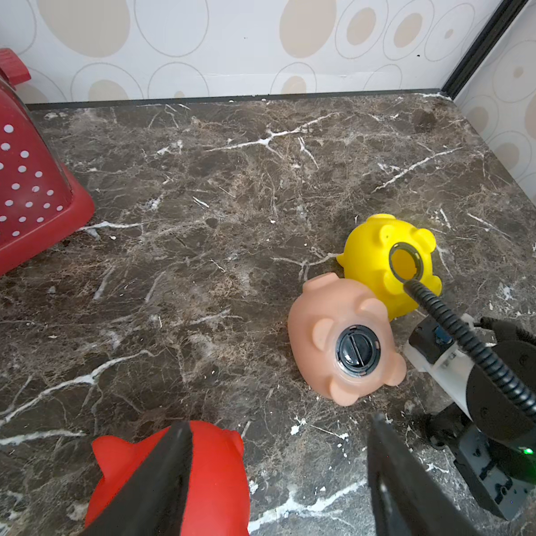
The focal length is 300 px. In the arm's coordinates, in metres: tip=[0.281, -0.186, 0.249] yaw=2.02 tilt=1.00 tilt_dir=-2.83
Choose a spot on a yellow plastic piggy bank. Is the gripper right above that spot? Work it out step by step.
Yellow plastic piggy bank: pixel (385, 257)
Where the gripper would land: (232, 445)
Gap right in the picture ≈ 0.151 m
Gap up in the picture ≈ 0.168 m
Picture right, in the arm's axes = (cos(yaw), sin(yaw)) = (cos(2.02), sin(2.02)) = (-0.434, 0.901)
Picture up, in the arm's axes = (-sin(yaw), cos(yaw)) = (-0.901, -0.434)
Move = gap right * picture right + gap up * picture up = 0.151 * (-0.434, 0.901) + 0.168 * (-0.901, -0.434) = (-0.217, 0.063) m
New position = tip + move = (0.281, -0.186) + (-0.217, 0.063) = (0.064, -0.123) m
Distance to move = sqrt((-0.217)^2 + 0.063^2) = 0.226 m
Lined up (within 0.02 m)? 0.226 >= 0.02, so no
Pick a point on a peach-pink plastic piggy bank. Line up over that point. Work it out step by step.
Peach-pink plastic piggy bank: pixel (349, 360)
Where the gripper would land: (232, 445)
Gap right in the picture ≈ 0.101 m
Gap up in the picture ≈ 0.065 m
Picture right, in the arm's axes = (cos(yaw), sin(yaw)) = (cos(2.02), sin(2.02)) = (-0.434, 0.901)
Picture up, in the arm's axes = (-sin(yaw), cos(yaw)) = (-0.901, -0.434)
Move = gap right * picture right + gap up * picture up = 0.101 * (-0.434, 0.901) + 0.065 * (-0.901, -0.434) = (-0.102, 0.063) m
New position = tip + move = (0.281, -0.186) + (-0.102, 0.063) = (0.179, -0.123) m
Distance to move = sqrt((-0.102)^2 + 0.063^2) = 0.120 m
Lined up before moving (within 0.02 m)? 0.120 >= 0.02, so no
